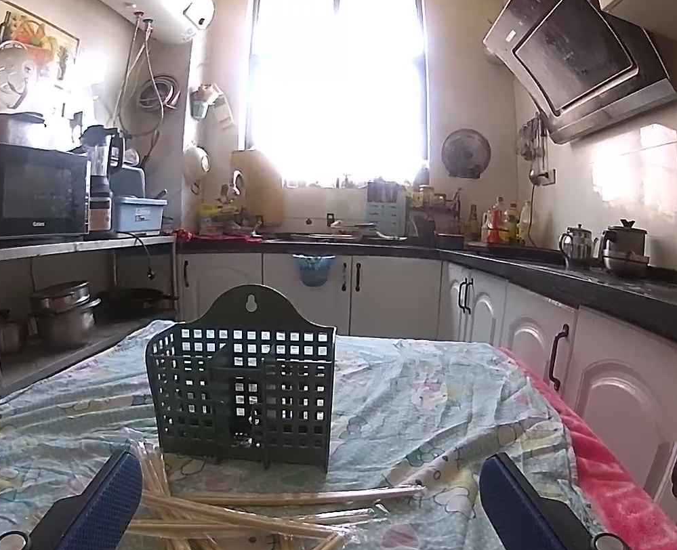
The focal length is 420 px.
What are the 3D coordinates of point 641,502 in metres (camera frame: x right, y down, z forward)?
(0.296, 0.197, 0.272)

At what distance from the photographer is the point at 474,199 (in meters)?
2.314

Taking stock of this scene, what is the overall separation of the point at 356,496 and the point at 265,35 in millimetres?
2878

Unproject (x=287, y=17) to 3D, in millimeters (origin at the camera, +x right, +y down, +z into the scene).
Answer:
(-310, -1803, 2464)

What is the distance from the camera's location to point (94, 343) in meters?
1.237

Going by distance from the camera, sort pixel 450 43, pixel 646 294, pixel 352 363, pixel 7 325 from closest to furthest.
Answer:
pixel 646 294 → pixel 352 363 → pixel 7 325 → pixel 450 43

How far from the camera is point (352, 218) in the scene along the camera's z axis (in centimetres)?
240.3

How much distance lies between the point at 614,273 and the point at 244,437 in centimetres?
100.2

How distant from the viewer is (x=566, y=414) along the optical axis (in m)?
0.476

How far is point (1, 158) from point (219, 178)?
164.3 cm

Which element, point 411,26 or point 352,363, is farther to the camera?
point 411,26

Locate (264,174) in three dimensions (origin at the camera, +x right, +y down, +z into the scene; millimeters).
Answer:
(-425, -602, 2388)

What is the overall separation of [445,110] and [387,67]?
482 millimetres

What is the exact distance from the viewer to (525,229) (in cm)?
193.9

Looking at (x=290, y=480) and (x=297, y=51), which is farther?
(x=297, y=51)

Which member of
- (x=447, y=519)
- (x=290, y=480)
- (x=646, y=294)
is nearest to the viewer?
(x=447, y=519)

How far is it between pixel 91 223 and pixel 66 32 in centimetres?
99.8

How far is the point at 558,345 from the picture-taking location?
701 mm

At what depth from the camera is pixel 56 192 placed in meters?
1.004

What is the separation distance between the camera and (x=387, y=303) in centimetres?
188.0

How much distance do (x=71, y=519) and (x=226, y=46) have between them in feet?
9.467

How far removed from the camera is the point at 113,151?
1372 mm

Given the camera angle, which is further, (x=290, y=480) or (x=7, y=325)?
(x=7, y=325)
